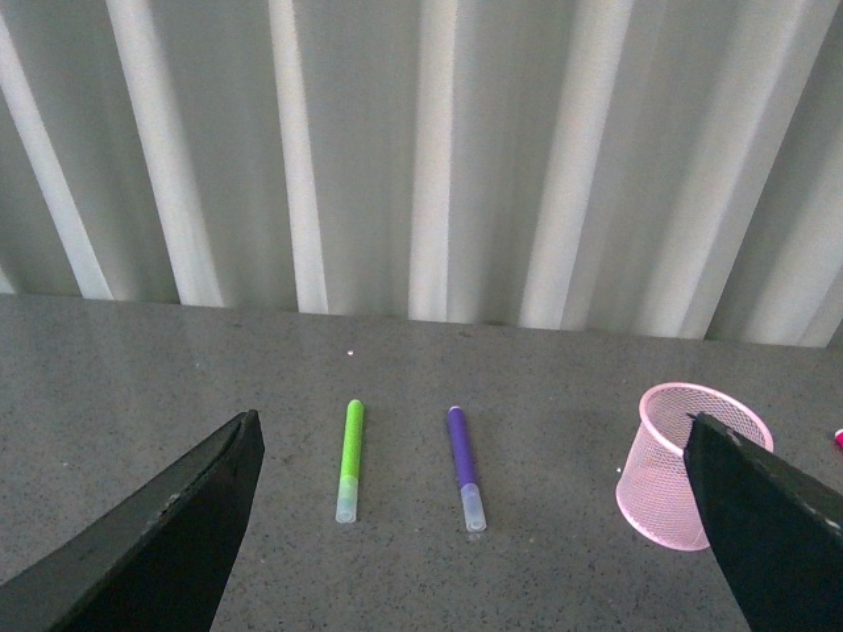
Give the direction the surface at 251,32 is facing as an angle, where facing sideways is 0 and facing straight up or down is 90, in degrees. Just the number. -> 8
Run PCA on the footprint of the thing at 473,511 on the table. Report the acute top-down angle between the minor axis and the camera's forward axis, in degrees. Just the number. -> 86
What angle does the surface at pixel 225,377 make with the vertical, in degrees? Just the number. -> 90
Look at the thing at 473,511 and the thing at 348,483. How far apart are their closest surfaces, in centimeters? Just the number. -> 8.1
